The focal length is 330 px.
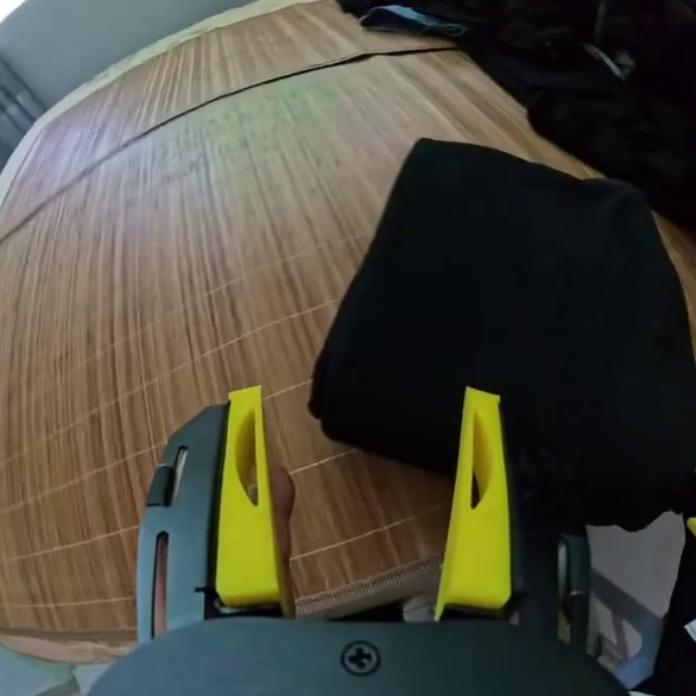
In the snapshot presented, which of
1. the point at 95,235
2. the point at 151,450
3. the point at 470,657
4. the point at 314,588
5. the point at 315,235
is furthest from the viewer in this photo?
the point at 95,235

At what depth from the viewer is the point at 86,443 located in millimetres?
315

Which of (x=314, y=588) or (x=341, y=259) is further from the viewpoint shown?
(x=341, y=259)

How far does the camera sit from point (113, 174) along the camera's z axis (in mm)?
504

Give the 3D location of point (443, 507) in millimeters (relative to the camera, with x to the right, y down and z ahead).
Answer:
(79, 130, 247)

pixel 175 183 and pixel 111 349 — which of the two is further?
pixel 175 183

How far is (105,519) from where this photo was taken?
0.28 m

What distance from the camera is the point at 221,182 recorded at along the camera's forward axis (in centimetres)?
42.8

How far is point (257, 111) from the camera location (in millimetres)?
492

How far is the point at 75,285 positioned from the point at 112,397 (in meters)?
0.22

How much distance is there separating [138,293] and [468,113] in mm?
538

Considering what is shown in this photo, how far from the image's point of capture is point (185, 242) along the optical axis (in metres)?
0.40

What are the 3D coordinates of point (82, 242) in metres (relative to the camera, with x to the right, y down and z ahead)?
(-0.437, -0.189, 0.445)

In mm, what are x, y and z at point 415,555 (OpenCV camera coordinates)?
(54, 168, 235)

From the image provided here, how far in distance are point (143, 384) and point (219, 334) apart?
106mm

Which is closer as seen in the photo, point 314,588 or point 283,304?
point 314,588

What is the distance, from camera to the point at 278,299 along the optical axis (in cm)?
34.2

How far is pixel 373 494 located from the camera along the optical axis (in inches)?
10.18

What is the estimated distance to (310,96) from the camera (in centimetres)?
49.1

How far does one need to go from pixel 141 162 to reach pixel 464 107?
55.0 centimetres

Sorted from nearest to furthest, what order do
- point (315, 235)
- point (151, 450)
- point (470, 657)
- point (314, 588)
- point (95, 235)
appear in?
point (470, 657) → point (314, 588) → point (151, 450) → point (315, 235) → point (95, 235)

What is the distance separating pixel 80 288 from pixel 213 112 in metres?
0.39

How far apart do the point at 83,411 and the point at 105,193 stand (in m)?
0.41
